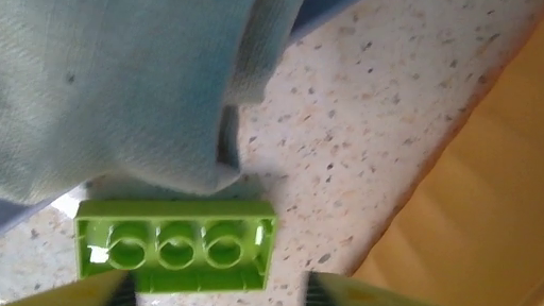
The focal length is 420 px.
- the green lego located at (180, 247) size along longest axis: 2.5 inches
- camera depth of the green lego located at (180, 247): 5.5 inches
